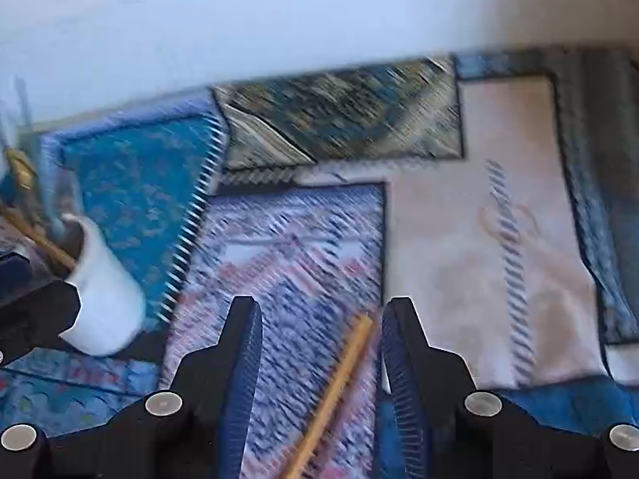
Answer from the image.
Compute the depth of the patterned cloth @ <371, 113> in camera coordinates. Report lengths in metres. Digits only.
0.47
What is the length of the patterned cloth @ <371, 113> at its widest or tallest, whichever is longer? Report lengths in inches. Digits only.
9
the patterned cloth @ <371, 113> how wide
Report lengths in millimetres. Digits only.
87
